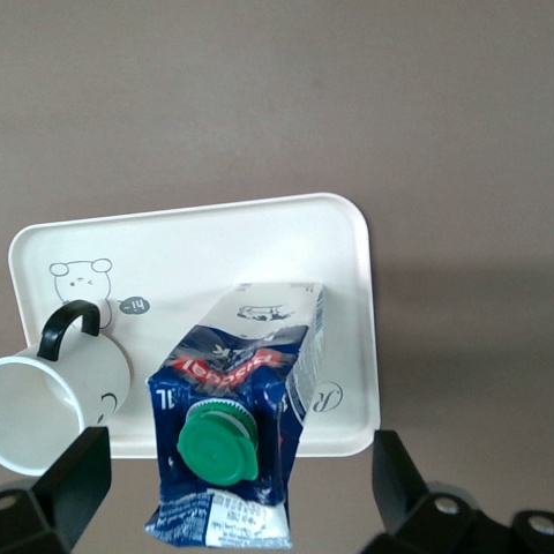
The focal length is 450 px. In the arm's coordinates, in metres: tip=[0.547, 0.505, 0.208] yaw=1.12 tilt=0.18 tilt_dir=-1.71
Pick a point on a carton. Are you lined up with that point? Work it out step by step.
Carton: pixel (232, 381)
Going straight down, the gripper lands at: (248, 435)
Error right in the image ~ -0.012 m
Error up in the image ~ 0.010 m
Image right, in the arm's axes = (cos(yaw), sin(yaw)) = (cos(1.12), sin(1.12)) = (0.436, 0.900)
Image up, in the arm's axes = (-sin(yaw), cos(yaw)) = (-0.900, 0.436)
Move = error right * image right + error up * image up = -0.012 * (0.436, 0.900) + 0.010 * (-0.900, 0.436) = (-0.014, -0.006) m
Target = tip + move = (0.547, 0.505) + (-0.014, -0.006) = (0.533, 0.499) m
Distance to move = sqrt((-0.014)**2 + (-0.006)**2) = 0.015 m
Lined up (within 0.02 m)? 0.015 < 0.02, so yes
